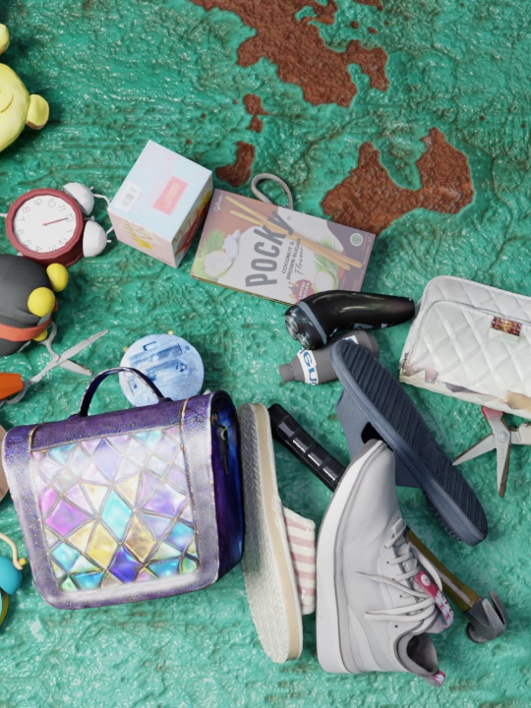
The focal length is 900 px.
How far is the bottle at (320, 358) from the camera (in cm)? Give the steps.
Edges: (281, 379), (377, 342)
Actual span parallel to the image plane ≈ 11.4 cm
Apparent span = √((377 − 281)² + (379 − 342)²) = 103 px
Distance from the camera = focal length × actual span / apparent span = 900 × 11.4 / 103 = 99.6 cm
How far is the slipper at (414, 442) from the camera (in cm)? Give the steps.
Edges: (333, 343), (471, 545)
Actual span parallel to the image plane ≈ 25.9 cm
Apparent span = √((471 − 333)² + (545 − 343)²) = 245 px
Distance from the camera = focal length × actual span / apparent span = 900 × 25.9 / 245 = 95.1 cm
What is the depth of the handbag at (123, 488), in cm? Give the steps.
Edges: (9, 488), (242, 488)
Actual span parallel to the image plane ≈ 22.8 cm
Apparent span = 242 − 9 = 233 px
Distance from the camera = focal length × actual span / apparent span = 900 × 22.8 / 233 = 88.1 cm
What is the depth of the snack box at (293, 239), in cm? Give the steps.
Edges: (201, 233), (363, 281)
Actual span parallel to the image plane ≈ 19.1 cm
Apparent span = √((363 − 201)² + (281 − 233)²) = 169 px
Distance from the camera = focal length × actual span / apparent span = 900 × 19.1 / 169 = 101.7 cm
